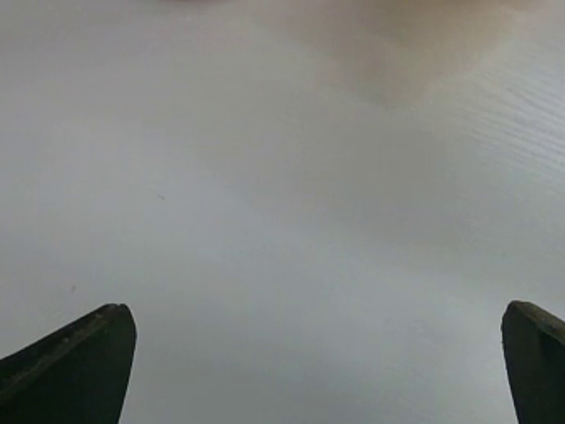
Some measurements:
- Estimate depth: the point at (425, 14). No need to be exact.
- Around 430 mm.
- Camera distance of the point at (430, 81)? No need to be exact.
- Around 421 mm.
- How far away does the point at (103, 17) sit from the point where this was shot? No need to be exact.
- Around 480 mm.
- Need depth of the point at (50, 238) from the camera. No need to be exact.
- Around 455 mm.
